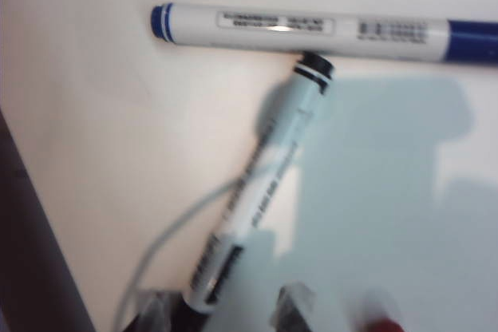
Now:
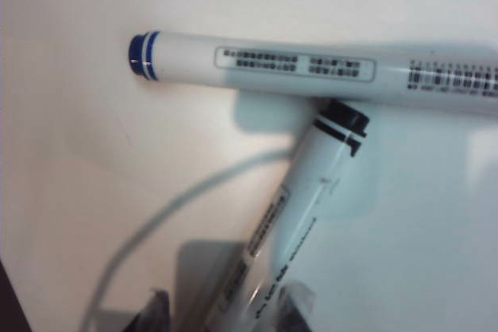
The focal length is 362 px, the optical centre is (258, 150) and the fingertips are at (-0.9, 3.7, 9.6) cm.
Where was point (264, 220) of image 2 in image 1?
[257, 146]
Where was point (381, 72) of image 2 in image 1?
[338, 27]
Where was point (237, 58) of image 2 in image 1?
[234, 19]
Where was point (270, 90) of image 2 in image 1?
[259, 45]
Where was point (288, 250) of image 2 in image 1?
[275, 168]
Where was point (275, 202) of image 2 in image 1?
[265, 131]
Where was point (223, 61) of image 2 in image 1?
[223, 21]
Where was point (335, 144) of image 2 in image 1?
[307, 83]
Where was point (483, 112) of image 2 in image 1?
[412, 57]
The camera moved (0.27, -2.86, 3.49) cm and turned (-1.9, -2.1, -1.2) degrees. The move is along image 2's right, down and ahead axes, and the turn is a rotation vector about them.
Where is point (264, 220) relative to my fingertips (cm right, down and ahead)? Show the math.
In image 1: (257, 146)
Lens distortion: small
With the camera's turn undone = (257, 146) rotated by (1.9, 2.1, 1.2) degrees = (270, 134)
Disparity in y = 134 - 220 = -86 px
Pixels from centre = 134 - 150 = -16 px
Depth = (focal length · move down - pixels from centre · move ahead) / disparity = (362 · (-2.86) - (-16) · 3.49) / (-86) = (-1035.32 - (-55.84)) / (-86) = -979.48 / (-86) = 11.4 cm
Right of the camera = (x - centre x) · depth / focal length = (264 - 258) · 11.4 / 362 = 0.2 cm
Down from the camera = (y - centre y) · depth / focal length = (220 - 150) · 11.4 / 362 = 2.2 cm
Offset = (right, down, depth) - fingertips = (0.2, 2.2, 11.4) - (-0.9, 3.7, 9.6) = (1.1, -1.5, 1.8) cm
Would closing now pinch that exact spot? no
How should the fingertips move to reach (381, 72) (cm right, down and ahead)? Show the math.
In image 1: (338, 27)
Lens distortion: small
With the camera's turn undone = (338, 27) rotated by (1.9, 2.1, 1.2) degrees = (356, 14)
Disparity in y = 14 - 72 = -58 px
Pixels from centre = 14 - 150 = -136 px
Depth = (focal length · move down - pixels from centre · move ahead) / disparity = (362 · (-2.86) - (-136) · 3.49) / (-58) = (-1035.32 - (-474.64)) / (-58) = -560.68 / (-58) = 9.7 cm
Right of the camera = (x - centre x) · depth / focal length = (381 - 258) · 9.7 / 362 = 3.3 cm
Down from the camera = (y - centre y) · depth / focal length = (72 - 150) · 9.7 / 362 = -2.1 cm
Offset = (right, down, depth) - fingertips = (3.3, -2.1, 9.7) - (-0.9, 3.7, 9.6) = (4.2, -5.8, 0.1) cm
Would closing now pinch that exact spot? no
